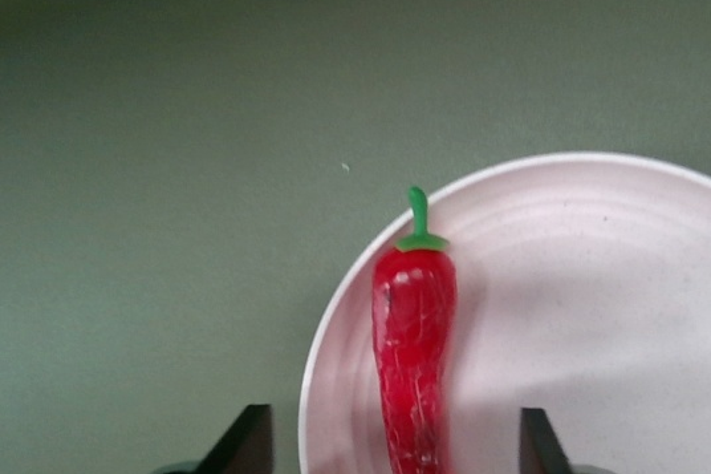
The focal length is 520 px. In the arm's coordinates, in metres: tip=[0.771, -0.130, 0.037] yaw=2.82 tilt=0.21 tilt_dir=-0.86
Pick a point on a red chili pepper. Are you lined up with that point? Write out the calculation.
Red chili pepper: pixel (418, 384)
Spot straight below the gripper: (405, 412)
Gap right in the picture ≈ 0.005 m
Gap up in the picture ≈ 0.010 m
Picture right, in the arm's axes = (cos(yaw), sin(yaw)) = (cos(2.82), sin(2.82)) = (-0.949, 0.316)
Picture up, in the arm's axes = (-sin(yaw), cos(yaw)) = (-0.316, -0.949)
Move = gap right × picture right + gap up × picture up = 0.005 × (-0.949, 0.316) + 0.010 × (-0.316, -0.949) = (-0.008, -0.008) m
Target = tip + move = (0.771, -0.130) + (-0.008, -0.008) = (0.763, -0.138) m
Length of the move = √((-0.008)² + (-0.008)²) = 0.011 m
Lined up (within 0.02 m)? 0.011 < 0.02, so yes
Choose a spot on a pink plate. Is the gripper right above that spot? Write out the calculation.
Pink plate: pixel (637, 344)
Spot straight below the gripper: (405, 412)
Gap right in the picture ≈ 0.082 m
Gap up in the picture ≈ 0.021 m
Picture right, in the arm's axes = (cos(yaw), sin(yaw)) = (cos(2.82), sin(2.82)) = (-0.949, 0.316)
Picture up, in the arm's axes = (-sin(yaw), cos(yaw)) = (-0.316, -0.949)
Move = gap right × picture right + gap up × picture up = 0.082 × (-0.949, 0.316) + 0.021 × (-0.316, -0.949) = (-0.084, 0.006) m
Target = tip + move = (0.771, -0.130) + (-0.084, 0.006) = (0.687, -0.124) m
Length of the move = √((-0.084)² + 0.006²) = 0.084 m
Lined up (within 0.02 m)? 0.084 ≥ 0.02, so no
